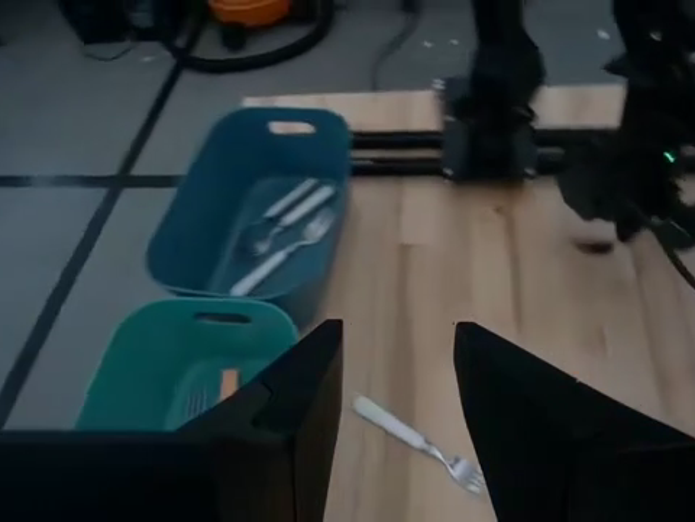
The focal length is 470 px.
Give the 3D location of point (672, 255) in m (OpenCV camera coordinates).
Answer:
(0.386, -0.006, 0.538)

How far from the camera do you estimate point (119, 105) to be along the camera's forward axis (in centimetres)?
234.3

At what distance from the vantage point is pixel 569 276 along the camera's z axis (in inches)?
21.43

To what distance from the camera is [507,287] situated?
1.798 ft

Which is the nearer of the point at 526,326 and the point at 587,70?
the point at 526,326

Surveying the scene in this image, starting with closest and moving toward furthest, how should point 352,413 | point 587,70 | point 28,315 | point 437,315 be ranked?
point 352,413
point 437,315
point 28,315
point 587,70

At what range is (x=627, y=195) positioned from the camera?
0.445 metres

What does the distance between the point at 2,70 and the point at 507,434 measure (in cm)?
343.9

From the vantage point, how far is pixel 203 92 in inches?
90.47

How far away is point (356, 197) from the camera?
66.0 centimetres

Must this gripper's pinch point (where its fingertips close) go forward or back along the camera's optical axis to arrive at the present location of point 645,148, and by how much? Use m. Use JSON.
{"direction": "forward", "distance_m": 0.306}

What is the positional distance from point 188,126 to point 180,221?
5.868 ft

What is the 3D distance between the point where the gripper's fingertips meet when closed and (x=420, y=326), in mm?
438

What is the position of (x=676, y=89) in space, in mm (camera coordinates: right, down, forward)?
(264, -138, 364)

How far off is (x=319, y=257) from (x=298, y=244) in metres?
0.034

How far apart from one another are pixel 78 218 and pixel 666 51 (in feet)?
6.819

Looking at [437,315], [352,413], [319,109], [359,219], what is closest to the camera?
[352,413]

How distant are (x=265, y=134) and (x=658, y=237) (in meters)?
0.478

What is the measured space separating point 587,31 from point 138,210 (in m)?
2.104

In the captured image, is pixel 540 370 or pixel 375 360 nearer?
pixel 540 370

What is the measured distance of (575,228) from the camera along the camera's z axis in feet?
1.902

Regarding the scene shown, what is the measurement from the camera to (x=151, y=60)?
8.306ft

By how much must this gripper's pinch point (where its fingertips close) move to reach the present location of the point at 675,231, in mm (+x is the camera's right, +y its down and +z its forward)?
(285, -47, 305)

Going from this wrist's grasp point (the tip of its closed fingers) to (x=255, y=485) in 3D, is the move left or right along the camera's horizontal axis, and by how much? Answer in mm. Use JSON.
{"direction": "left", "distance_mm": 23}

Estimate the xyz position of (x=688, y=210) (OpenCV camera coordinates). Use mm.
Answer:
(316, -46, 420)

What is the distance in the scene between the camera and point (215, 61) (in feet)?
7.754

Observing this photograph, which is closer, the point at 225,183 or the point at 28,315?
the point at 225,183
